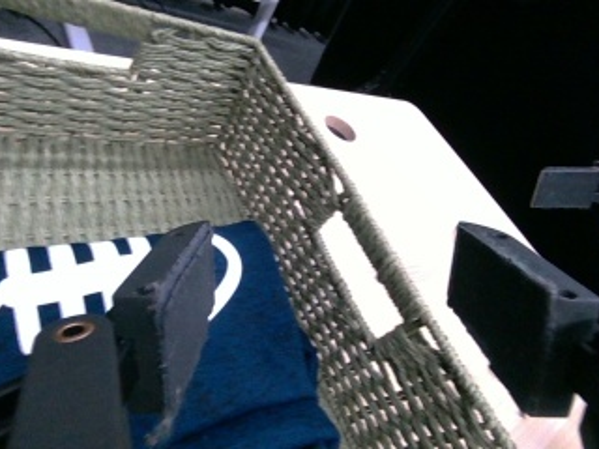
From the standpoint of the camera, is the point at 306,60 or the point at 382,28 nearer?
the point at 382,28

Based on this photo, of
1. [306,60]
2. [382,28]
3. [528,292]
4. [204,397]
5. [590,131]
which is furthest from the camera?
[306,60]

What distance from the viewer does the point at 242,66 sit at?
321 millimetres

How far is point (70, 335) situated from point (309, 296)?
23.0 cm

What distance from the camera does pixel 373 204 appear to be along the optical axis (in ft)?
1.547

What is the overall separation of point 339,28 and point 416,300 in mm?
1654

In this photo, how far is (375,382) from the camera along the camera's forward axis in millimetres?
247

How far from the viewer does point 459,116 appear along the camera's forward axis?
1571 millimetres

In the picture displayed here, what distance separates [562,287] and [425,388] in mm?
166

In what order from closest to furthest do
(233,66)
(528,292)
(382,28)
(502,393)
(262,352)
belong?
1. (528,292)
2. (262,352)
3. (233,66)
4. (502,393)
5. (382,28)

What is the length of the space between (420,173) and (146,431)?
49.2 cm

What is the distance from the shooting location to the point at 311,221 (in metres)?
0.279

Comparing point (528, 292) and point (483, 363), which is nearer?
point (528, 292)

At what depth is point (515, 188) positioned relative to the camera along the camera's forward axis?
139.6 centimetres

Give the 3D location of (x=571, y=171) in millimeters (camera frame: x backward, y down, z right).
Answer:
(-241, -32, 162)

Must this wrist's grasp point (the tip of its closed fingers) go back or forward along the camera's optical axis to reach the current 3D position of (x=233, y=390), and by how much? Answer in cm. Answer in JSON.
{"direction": "forward", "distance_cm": 9.7}

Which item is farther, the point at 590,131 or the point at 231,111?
the point at 590,131

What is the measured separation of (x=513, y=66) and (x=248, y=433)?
1575mm

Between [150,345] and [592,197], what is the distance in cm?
27.4

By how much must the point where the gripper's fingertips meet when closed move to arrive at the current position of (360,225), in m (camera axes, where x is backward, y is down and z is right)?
(-0.129, -0.007, 0.027)

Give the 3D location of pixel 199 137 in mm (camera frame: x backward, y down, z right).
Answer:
(-368, -79, -91)

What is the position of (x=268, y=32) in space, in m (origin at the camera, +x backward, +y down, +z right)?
(-2.292, -1.086, -0.176)

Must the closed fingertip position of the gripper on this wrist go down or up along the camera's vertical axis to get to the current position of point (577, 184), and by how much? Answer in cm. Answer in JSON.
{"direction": "up", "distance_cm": 3.2}

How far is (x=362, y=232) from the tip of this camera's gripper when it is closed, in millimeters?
130

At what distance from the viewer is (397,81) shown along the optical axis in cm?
170.8

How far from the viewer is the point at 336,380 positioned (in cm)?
27.7

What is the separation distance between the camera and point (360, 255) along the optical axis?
40.4 cm
